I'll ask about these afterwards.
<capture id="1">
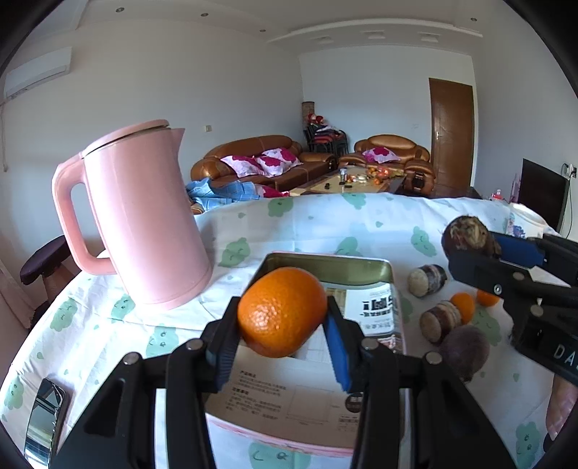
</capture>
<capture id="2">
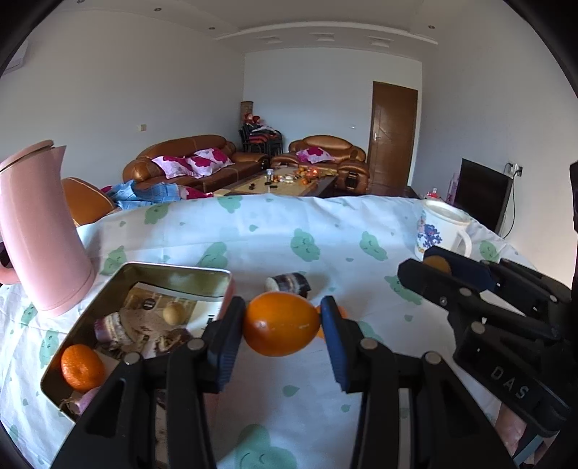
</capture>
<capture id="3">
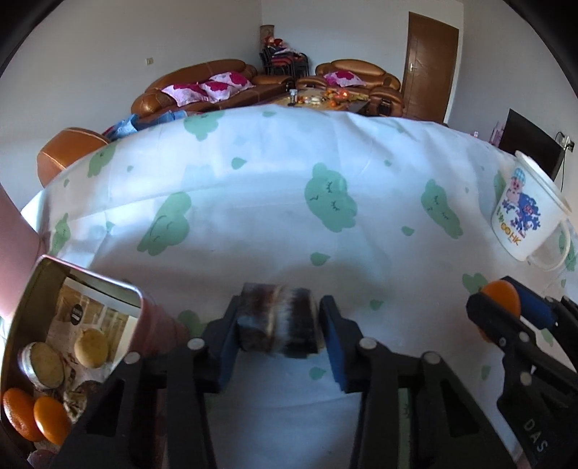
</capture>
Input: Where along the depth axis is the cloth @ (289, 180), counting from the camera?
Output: Roughly 19.4 cm.
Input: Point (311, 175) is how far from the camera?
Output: Roughly 19.4 cm.
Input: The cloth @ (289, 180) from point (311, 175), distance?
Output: Roughly 2.1 cm.
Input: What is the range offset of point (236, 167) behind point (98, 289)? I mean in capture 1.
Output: Roughly 203.8 cm.
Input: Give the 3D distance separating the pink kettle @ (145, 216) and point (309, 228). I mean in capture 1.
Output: Roughly 24.9 cm.
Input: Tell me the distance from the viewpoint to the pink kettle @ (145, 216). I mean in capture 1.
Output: Roughly 21.7 cm.
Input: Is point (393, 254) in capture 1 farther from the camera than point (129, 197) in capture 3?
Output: Yes.
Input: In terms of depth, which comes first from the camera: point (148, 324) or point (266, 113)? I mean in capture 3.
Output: Point (148, 324).
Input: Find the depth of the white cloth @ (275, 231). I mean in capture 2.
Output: Roughly 36.4 cm.
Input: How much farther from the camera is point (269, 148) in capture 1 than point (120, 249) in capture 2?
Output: 270.5 cm.
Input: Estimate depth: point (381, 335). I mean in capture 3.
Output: Roughly 11.6 cm.
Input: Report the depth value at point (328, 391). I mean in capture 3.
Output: Roughly 9.8 cm.
